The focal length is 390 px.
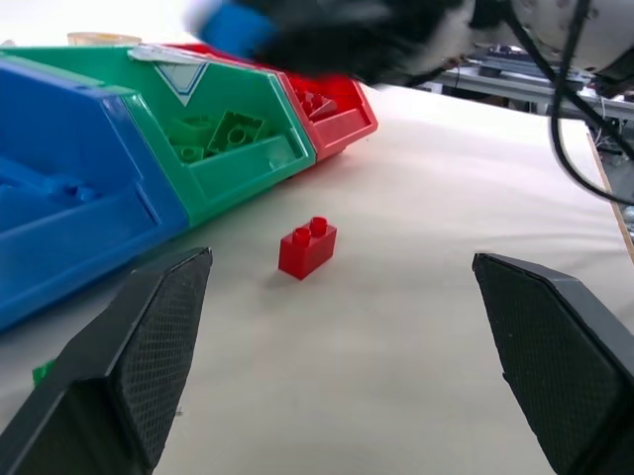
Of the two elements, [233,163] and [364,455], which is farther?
[233,163]

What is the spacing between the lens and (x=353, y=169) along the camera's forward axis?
0.365 metres

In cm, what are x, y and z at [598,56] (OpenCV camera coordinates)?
(16.6, -10.8, 22.8)

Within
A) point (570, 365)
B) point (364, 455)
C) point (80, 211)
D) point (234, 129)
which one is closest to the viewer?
point (570, 365)

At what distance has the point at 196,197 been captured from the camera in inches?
8.00

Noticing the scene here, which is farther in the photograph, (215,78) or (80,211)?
(215,78)

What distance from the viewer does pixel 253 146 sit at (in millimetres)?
255

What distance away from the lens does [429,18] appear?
0.614 ft

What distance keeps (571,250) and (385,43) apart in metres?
0.204

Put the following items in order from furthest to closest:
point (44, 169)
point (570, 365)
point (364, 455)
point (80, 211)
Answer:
1. point (44, 169)
2. point (80, 211)
3. point (364, 455)
4. point (570, 365)

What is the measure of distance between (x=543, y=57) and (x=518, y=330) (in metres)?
0.214

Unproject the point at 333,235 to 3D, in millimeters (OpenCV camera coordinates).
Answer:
(9, -2, 229)

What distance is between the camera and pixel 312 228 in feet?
0.732

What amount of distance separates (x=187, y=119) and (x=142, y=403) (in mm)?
300

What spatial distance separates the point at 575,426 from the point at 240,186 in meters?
0.201

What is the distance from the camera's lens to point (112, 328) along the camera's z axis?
0.207 feet

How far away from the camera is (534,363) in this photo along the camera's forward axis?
0.076 m

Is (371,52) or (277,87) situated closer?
(371,52)

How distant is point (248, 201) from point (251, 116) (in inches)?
2.85

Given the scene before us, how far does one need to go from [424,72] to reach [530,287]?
0.180 m

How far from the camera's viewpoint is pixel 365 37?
182 mm

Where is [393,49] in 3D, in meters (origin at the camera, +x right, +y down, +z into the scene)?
(0.038, -0.093, 0.191)

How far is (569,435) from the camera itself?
0.217 ft
